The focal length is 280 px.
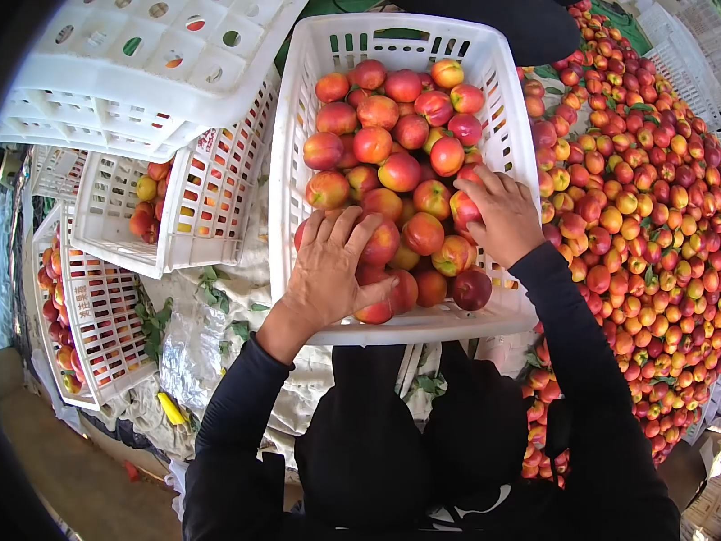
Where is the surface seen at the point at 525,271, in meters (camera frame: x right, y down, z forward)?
(0.172, 0.002, 0.254)

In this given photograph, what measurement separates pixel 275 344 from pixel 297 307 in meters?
0.05

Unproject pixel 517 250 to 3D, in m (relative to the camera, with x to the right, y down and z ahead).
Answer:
(0.163, -0.021, 0.255)

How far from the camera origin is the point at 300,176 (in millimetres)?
394

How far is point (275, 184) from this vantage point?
12.52 inches

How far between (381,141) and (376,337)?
0.909ft

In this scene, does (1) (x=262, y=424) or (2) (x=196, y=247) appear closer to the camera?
(1) (x=262, y=424)

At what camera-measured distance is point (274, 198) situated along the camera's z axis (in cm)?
31.9

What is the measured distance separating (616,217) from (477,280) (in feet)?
1.76

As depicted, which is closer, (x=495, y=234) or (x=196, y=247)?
(x=495, y=234)

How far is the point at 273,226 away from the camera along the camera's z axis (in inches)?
12.68

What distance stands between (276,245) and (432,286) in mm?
243

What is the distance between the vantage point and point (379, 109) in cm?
38.6

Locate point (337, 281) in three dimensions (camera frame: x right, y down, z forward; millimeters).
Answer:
(-26, 12, 302)

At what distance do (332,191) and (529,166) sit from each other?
0.955ft

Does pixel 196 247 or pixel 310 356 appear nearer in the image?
pixel 196 247

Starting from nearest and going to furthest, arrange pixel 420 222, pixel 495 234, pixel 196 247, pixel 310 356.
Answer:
pixel 495 234 → pixel 420 222 → pixel 196 247 → pixel 310 356

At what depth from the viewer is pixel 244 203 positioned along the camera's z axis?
0.60m

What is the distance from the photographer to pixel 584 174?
53.7cm

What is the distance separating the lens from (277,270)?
325mm

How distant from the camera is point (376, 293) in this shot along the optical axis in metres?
0.31

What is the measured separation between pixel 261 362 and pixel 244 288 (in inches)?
15.28

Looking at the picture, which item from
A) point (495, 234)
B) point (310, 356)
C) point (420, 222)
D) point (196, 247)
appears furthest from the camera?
point (310, 356)
